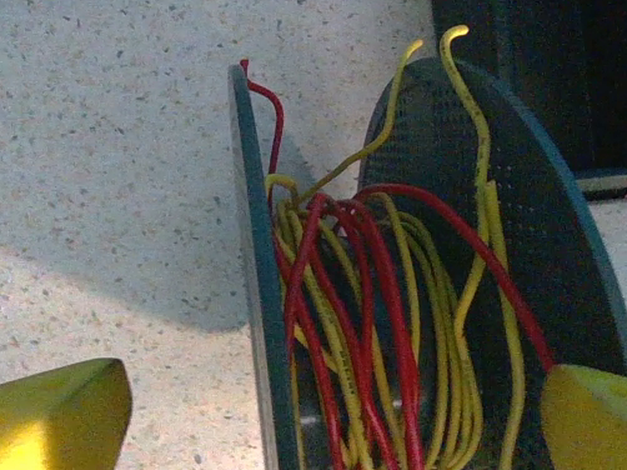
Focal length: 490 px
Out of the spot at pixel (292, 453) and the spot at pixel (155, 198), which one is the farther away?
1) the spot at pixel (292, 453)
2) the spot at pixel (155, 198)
2
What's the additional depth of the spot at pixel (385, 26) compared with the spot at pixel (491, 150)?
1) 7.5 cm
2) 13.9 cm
2
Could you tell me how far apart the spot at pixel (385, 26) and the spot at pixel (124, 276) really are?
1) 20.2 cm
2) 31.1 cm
1
